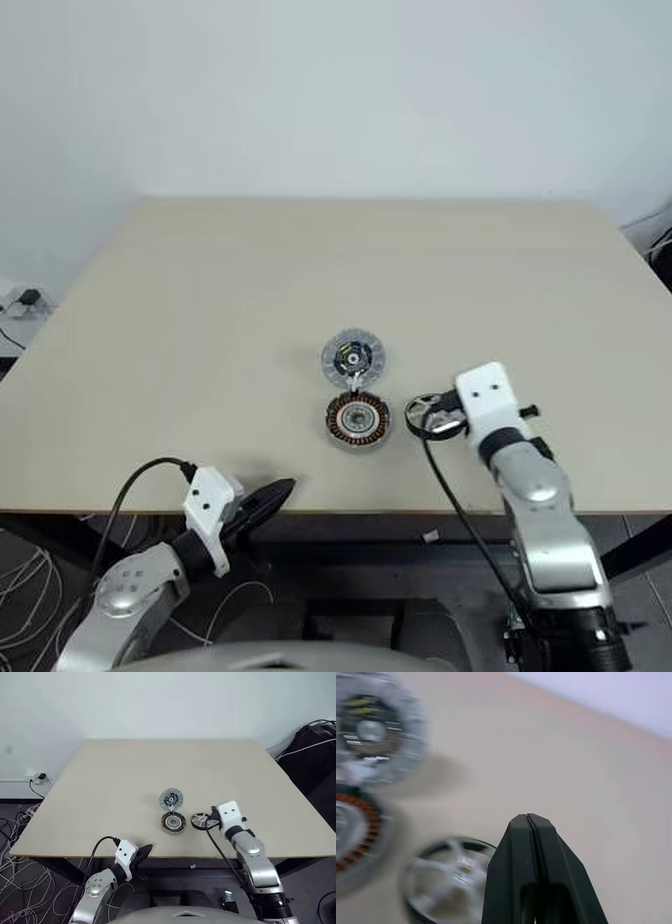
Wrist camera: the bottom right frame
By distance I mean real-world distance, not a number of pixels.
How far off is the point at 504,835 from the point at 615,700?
2.083 ft

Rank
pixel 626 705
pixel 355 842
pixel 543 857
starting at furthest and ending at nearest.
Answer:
pixel 626 705 → pixel 355 842 → pixel 543 857

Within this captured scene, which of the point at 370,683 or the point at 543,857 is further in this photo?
the point at 370,683

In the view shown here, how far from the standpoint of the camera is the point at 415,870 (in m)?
0.153

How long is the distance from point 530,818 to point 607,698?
0.617 meters

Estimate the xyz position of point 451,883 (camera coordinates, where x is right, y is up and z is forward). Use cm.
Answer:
(-3.5, -5.9, 14.4)

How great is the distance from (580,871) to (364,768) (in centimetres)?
18.2

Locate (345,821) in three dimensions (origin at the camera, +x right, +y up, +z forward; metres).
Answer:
(-0.120, -0.018, 0.157)

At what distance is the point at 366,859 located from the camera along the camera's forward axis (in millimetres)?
145

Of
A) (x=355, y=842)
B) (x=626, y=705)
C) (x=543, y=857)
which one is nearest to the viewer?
(x=543, y=857)

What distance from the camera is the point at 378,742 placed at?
6.59 inches

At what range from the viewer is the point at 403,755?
169 millimetres

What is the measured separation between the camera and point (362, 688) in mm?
154

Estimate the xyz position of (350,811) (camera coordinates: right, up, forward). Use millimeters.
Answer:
(-121, -10, 164)

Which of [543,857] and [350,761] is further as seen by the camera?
[350,761]

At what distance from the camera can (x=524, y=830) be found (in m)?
0.075

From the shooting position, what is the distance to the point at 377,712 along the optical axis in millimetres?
161

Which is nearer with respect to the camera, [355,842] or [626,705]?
[355,842]

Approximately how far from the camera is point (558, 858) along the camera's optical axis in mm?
64

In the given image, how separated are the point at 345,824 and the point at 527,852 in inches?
6.12

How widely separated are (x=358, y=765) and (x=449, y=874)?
0.118m

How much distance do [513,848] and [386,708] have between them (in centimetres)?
15.9

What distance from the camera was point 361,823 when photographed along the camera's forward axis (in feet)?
0.523
